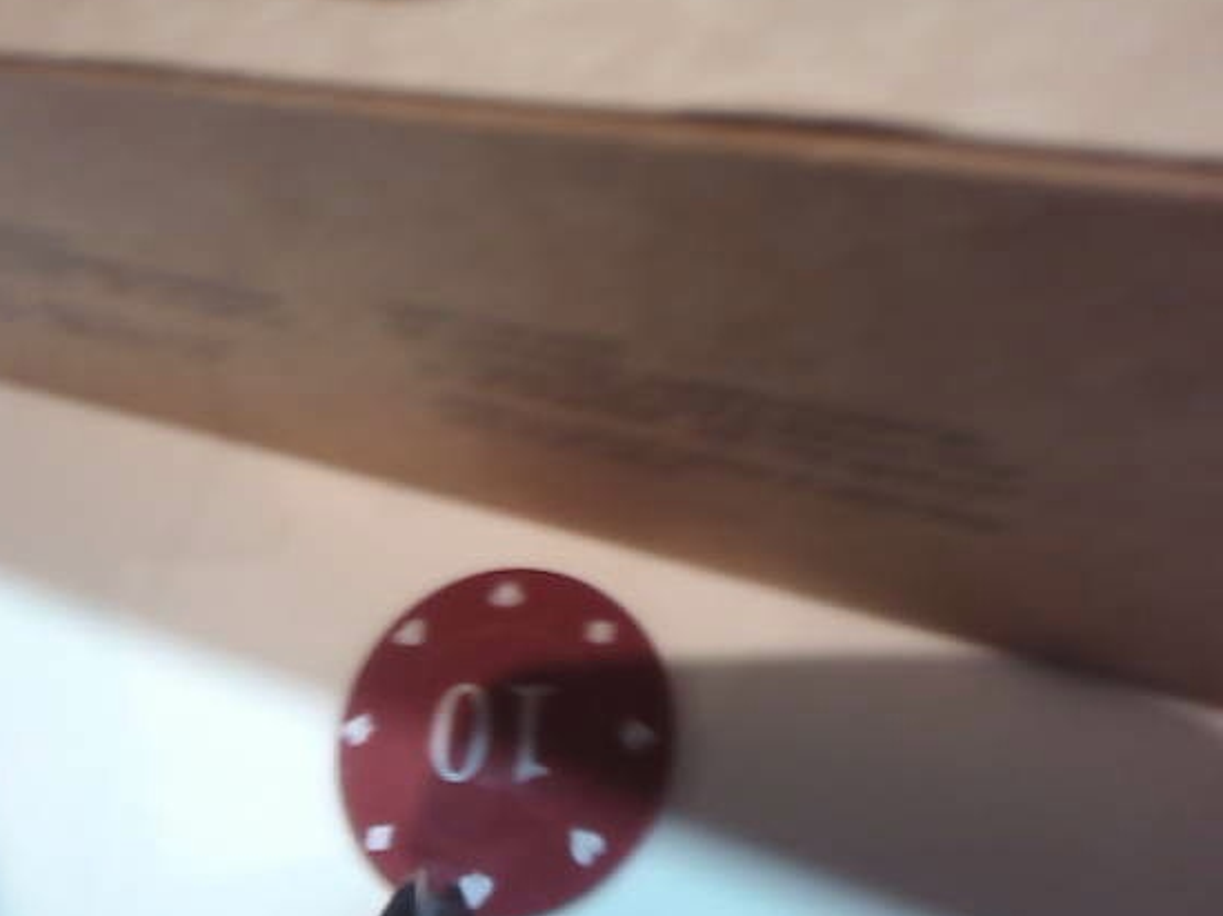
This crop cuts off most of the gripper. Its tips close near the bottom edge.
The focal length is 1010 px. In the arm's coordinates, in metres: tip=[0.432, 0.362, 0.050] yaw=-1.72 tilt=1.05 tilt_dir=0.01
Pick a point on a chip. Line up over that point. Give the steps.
Chip: at (505, 741)
Spot straight below the gripper: (468, 903)
Gap right in the image ≈ 0.004 m
Gap up in the image ≈ 0.017 m
Image right, in the arm's axes = (cos(yaw), sin(yaw)) = (cos(-1.72), sin(-1.72)) = (-0.149, -0.989)
Image up, in the arm's axes = (-sin(yaw), cos(yaw)) = (0.989, -0.149)
Move = gap right * image right + gap up * image up = 0.004 * (-0.149, -0.989) + 0.017 * (0.989, -0.149) = (0.016, -0.006) m
Target = tip + move = (0.432, 0.362) + (0.016, -0.006) = (0.448, 0.356) m
Length of the move = sqrt(0.016^2 + (-0.006)^2) = 0.017 m
Already lined up (within 0.02 m)? 0.017 < 0.02, so yes
